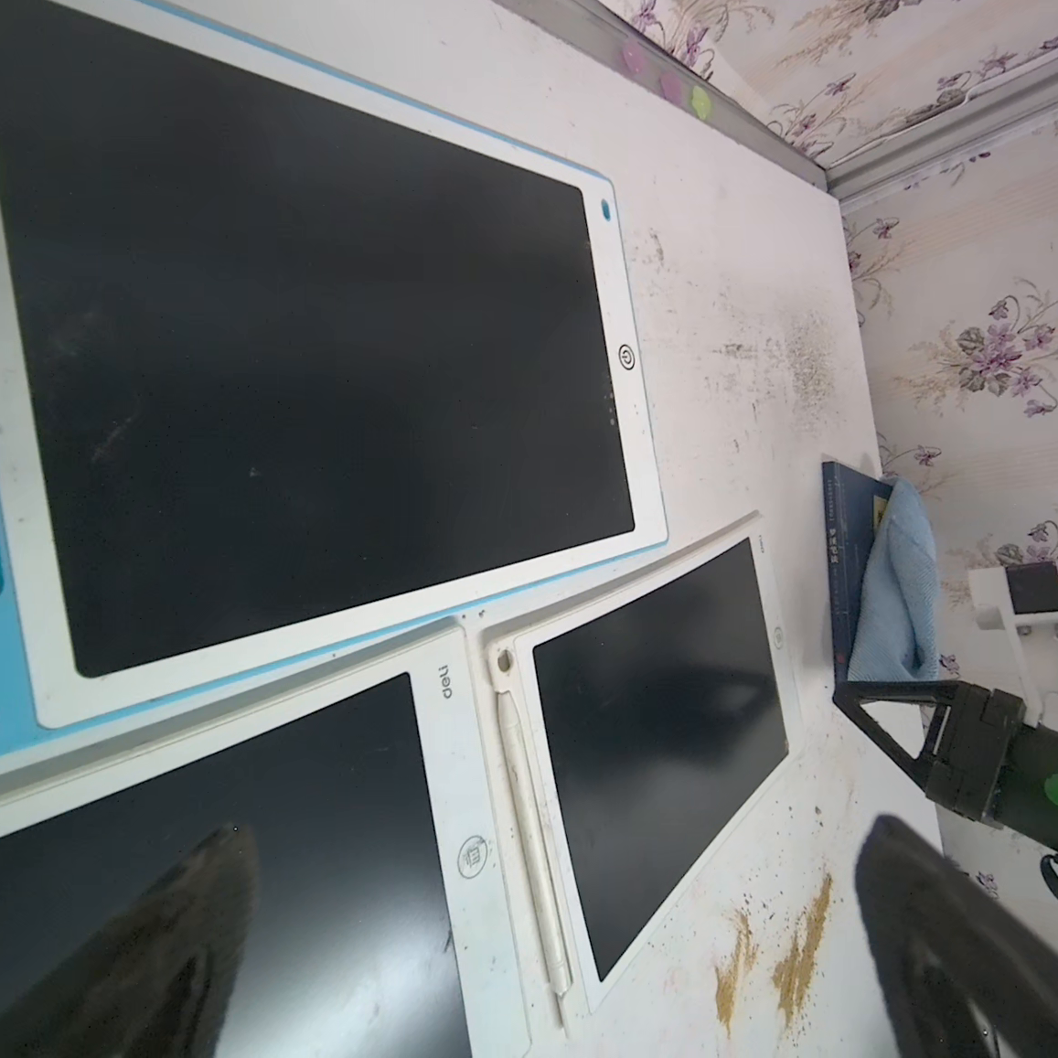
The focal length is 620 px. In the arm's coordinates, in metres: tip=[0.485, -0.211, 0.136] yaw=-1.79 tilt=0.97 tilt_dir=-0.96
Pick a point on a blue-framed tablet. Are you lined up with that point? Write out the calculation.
Blue-framed tablet: pixel (255, 328)
Where the gripper would land if lowered vertically: (261, 741)
Error right in the image ≈ -0.013 m
Error up in the image ≈ 0.118 m
Image right, in the arm's axes = (cos(yaw), sin(yaw)) = (cos(-1.79), sin(-1.79)) = (-0.217, -0.976)
Image up, in the arm's axes = (-sin(yaw), cos(yaw)) = (0.976, -0.217)
Move = error right × image right + error up × image up = -0.013 × (-0.217, -0.976) + 0.118 × (0.976, -0.217) = (0.118, -0.013) m
New position = tip + move = (0.485, -0.211) + (0.118, -0.013) = (0.603, -0.224) m
Length of the move = √(0.118² + (-0.013)²) = 0.119 m
Lined up (within 0.02 m)? 0.119 ≥ 0.02, so no
